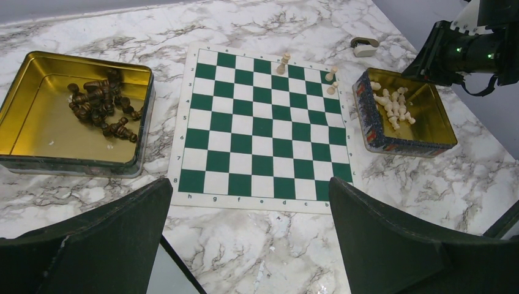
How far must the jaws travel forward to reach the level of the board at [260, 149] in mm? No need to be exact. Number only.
215
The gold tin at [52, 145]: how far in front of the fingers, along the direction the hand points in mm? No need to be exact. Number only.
169
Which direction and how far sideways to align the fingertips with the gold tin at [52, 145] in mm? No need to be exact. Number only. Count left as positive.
+293
